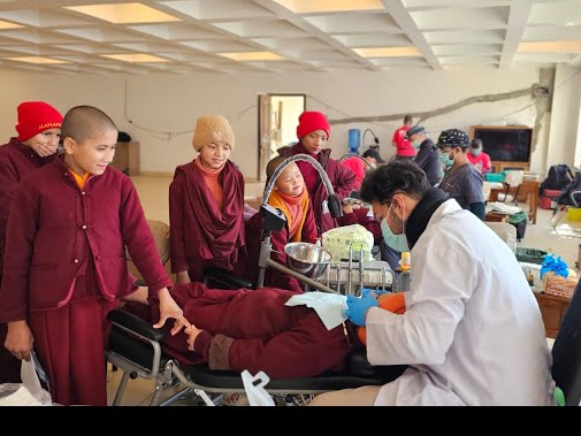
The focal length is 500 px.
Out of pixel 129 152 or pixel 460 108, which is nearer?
pixel 460 108

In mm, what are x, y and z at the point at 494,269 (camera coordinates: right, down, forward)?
(546, 139, 1314)

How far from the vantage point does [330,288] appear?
2267 millimetres

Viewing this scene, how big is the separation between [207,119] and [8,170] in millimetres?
943

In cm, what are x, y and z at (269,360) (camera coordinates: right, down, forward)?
(-6, 45, 160)

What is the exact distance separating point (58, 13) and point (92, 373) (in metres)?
5.91

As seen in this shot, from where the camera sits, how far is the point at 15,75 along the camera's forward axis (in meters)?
13.6

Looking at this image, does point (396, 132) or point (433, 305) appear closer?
point (433, 305)

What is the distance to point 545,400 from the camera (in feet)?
4.41

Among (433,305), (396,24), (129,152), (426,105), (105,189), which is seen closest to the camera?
(433,305)

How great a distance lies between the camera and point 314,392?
1601 mm

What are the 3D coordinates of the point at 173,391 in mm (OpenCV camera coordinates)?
(-577, 856, 2529)

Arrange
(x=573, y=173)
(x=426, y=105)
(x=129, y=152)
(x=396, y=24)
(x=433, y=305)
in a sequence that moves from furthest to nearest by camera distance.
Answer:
(x=129, y=152), (x=426, y=105), (x=573, y=173), (x=396, y=24), (x=433, y=305)

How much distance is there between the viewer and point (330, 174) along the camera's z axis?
148 inches

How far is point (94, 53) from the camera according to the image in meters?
9.59

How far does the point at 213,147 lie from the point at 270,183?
1.91 feet

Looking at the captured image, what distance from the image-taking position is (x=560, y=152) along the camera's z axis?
32.7ft

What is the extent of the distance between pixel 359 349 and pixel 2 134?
15.1 m

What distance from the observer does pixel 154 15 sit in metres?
6.67

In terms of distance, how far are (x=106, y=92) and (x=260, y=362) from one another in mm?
12998

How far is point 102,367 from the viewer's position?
191 cm

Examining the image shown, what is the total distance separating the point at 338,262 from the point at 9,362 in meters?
1.43

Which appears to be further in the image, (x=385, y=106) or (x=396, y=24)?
(x=385, y=106)
